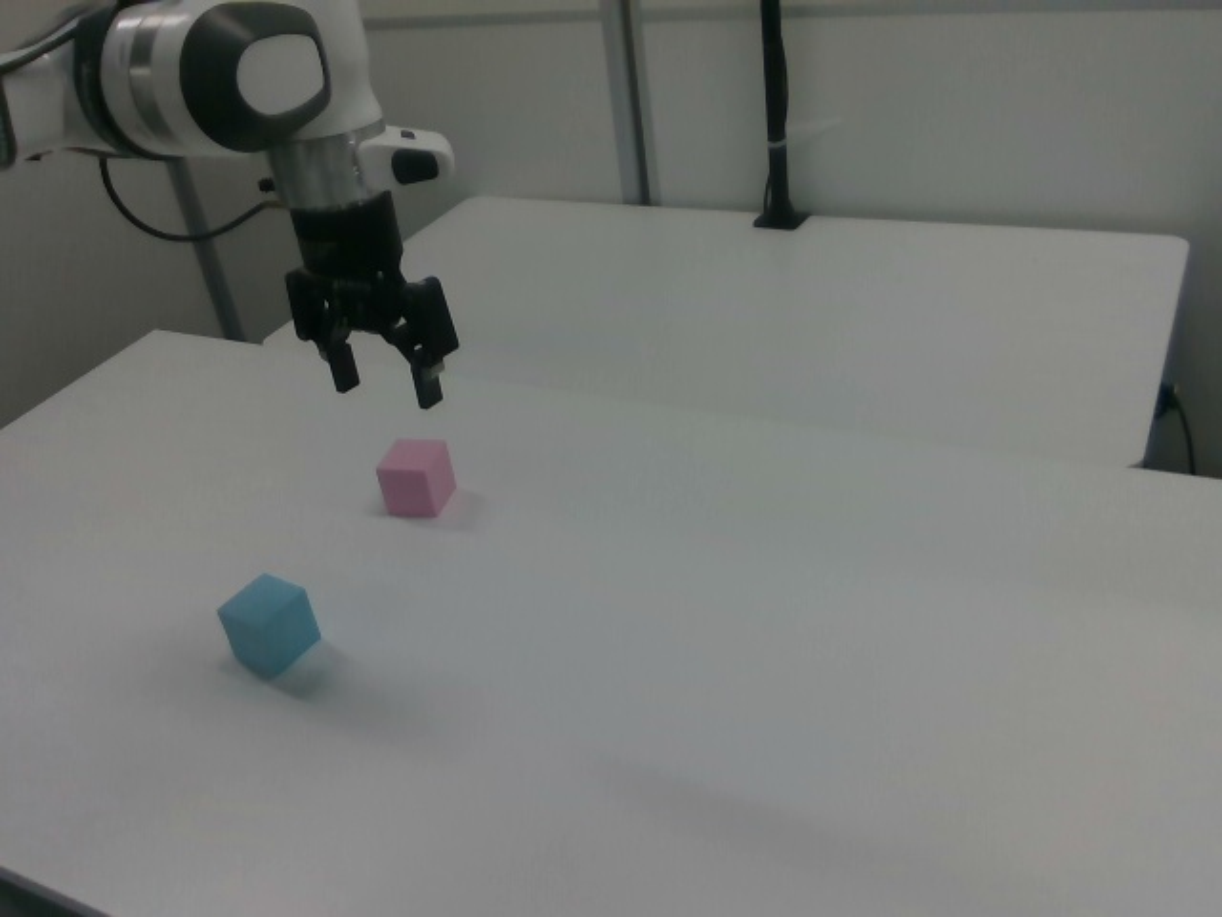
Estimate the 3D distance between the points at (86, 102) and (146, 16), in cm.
6.9
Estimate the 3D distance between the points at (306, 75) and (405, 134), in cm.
10.8
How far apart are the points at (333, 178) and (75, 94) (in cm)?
16.8
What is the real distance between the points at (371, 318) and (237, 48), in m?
0.23
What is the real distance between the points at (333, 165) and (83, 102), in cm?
16.0
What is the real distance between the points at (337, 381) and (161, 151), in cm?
24.5
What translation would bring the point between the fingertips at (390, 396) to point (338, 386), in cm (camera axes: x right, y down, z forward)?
-4.5, -0.9, 1.3
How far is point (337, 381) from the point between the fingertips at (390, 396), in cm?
4.9
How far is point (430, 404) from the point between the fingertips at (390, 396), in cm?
4.9
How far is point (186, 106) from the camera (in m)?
0.70
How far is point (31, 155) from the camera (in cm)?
73.0
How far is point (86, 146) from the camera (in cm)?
76.5
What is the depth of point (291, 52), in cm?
72.9
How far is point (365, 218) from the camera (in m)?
0.84
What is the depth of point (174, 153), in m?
0.76
